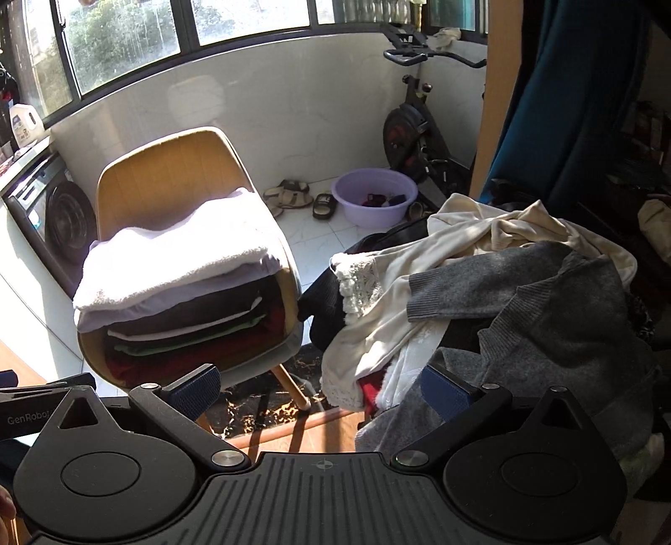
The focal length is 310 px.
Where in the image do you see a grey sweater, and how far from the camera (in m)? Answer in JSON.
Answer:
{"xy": [545, 302], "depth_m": 0.332}

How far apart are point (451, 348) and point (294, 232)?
4.319 feet

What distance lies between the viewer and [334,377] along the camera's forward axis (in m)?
0.621

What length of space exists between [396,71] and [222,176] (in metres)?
1.542

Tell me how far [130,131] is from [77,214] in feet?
1.860

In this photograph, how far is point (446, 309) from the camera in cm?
43.0

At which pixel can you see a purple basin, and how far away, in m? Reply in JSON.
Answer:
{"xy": [374, 197], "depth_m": 1.728}

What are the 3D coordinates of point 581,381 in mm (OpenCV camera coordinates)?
(333, 114, 281)

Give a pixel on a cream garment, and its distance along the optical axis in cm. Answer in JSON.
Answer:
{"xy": [391, 297], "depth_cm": 53.7}

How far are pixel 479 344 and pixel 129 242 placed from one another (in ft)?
2.442

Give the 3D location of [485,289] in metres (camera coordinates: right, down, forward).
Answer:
(0.229, -0.002, 0.393)

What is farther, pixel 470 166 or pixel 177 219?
pixel 470 166

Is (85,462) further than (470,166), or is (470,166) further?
(470,166)

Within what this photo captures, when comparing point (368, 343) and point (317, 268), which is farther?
point (317, 268)

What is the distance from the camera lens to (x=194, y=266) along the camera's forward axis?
0.564 m

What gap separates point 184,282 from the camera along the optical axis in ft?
1.817

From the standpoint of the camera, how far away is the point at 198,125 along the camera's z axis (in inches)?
59.86

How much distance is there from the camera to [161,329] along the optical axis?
1.899 ft

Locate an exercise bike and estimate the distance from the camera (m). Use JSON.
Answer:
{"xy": [415, 125], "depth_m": 1.376}

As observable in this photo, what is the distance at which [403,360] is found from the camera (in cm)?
47.4

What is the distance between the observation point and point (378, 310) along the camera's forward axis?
556 millimetres
